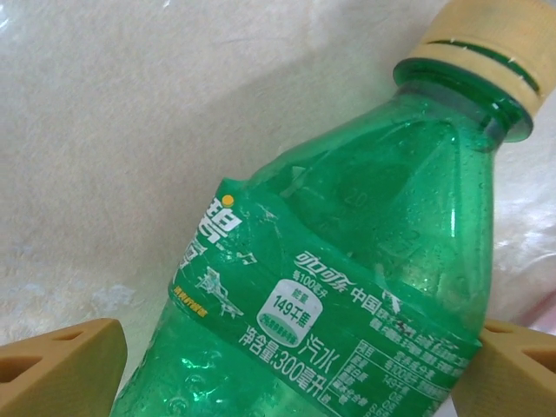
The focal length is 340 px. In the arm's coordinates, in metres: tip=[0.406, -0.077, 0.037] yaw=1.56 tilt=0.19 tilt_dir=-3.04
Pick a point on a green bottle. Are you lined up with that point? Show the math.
Green bottle: at (366, 287)
Going straight down, the gripper lands at: (277, 329)
Error right in the picture ≈ 0.017 m
Error up in the picture ≈ 0.026 m
Picture right, in the arm's axes = (cos(yaw), sin(yaw)) = (cos(1.56), sin(1.56)) = (0.011, 1.000)
Picture up, in the arm's axes = (-sin(yaw), cos(yaw)) = (-1.000, 0.011)
Move = error right * picture right + error up * picture up = 0.017 * (0.011, 1.000) + 0.026 * (-1.000, 0.011) = (-0.026, 0.017) m
Goal = tip + move = (0.406, -0.077) + (-0.026, 0.017) = (0.380, -0.060) m
Length of the move = sqrt((-0.026)^2 + 0.017^2) = 0.031 m
Lined up (within 0.02 m)? 0.031 >= 0.02, so no
